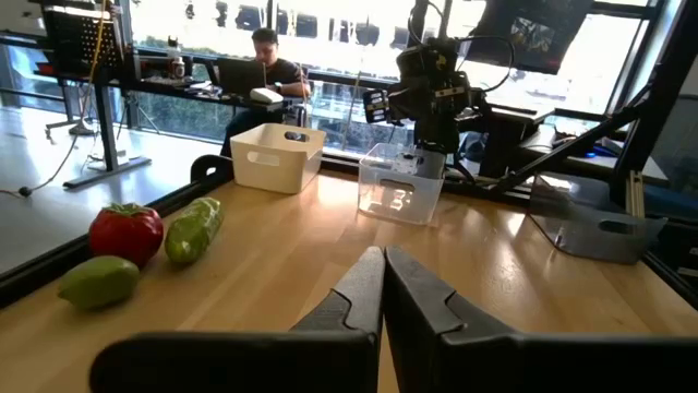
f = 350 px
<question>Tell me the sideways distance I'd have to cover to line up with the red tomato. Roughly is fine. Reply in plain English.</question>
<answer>Best guess: 24 centimeters to the left.</answer>
